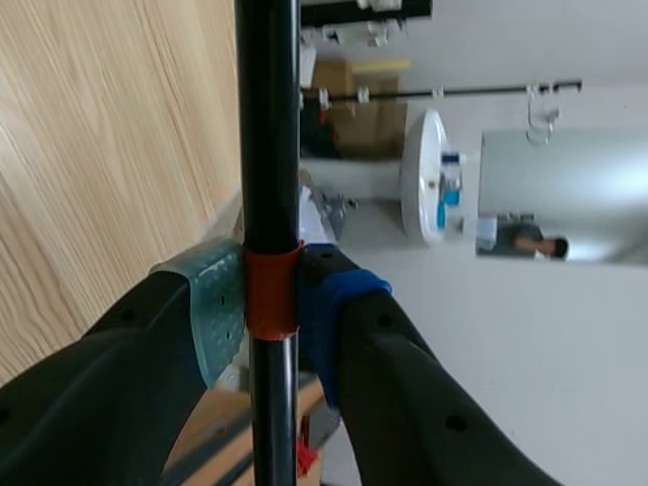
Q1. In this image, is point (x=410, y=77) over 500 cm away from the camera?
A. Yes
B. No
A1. B.

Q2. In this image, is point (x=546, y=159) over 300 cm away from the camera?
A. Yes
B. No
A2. B.

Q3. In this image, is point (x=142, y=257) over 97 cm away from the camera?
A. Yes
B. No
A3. B.

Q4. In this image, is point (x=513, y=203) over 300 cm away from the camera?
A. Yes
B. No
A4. B.

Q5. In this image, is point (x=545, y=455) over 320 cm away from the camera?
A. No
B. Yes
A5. A.

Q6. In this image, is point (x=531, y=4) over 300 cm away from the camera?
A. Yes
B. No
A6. B.

